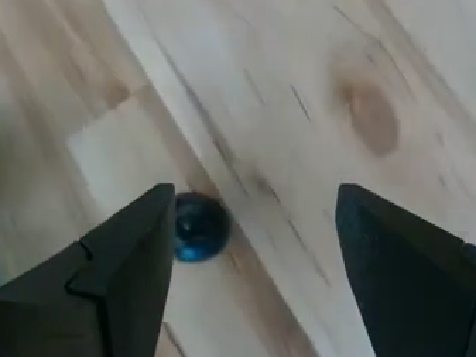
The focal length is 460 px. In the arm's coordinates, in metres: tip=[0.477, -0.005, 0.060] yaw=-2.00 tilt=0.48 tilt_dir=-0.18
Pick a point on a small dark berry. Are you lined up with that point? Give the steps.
Small dark berry: pixel (198, 229)
Spot straight below the gripper: (273, 198)
Error right in the image: about -0.027 m
Error up in the image: about -0.010 m
Image right, in the arm's axes = (cos(yaw), sin(yaw)) = (cos(-2.00), sin(-2.00)) = (-0.416, -0.909)
Image up, in the arm's axes = (-sin(yaw), cos(yaw)) = (0.909, -0.416)
Move = error right * image right + error up * image up = -0.027 * (-0.416, -0.909) + (-0.010) * (0.909, -0.416) = (0.002, 0.029) m
Goal = tip + move = (0.477, -0.005) + (0.002, 0.029) = (0.479, 0.024) m
Length of the move = sqrt(0.002^2 + 0.029^2) = 0.029 m
Lined up (within 0.02 m)? 0.029 >= 0.02, so no
